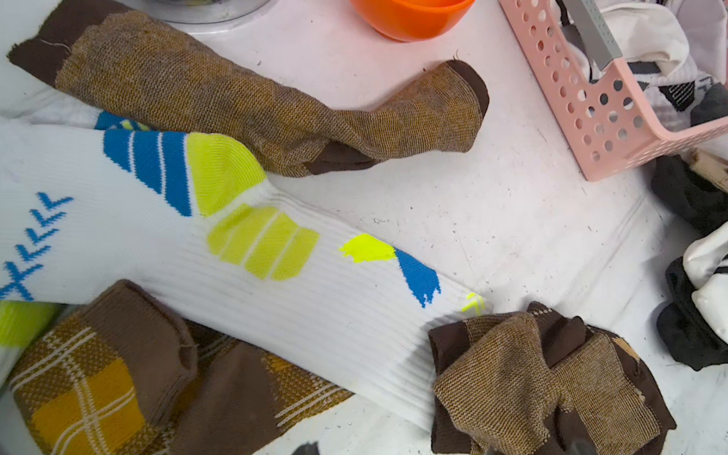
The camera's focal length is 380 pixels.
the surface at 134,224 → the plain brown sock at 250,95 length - 87 mm.
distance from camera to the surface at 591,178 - 294 mm.
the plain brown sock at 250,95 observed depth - 232 mm.
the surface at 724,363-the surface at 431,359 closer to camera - The surface at 431,359.
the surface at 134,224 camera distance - 216 mm.
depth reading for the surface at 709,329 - 246 mm.
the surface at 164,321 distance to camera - 199 mm.
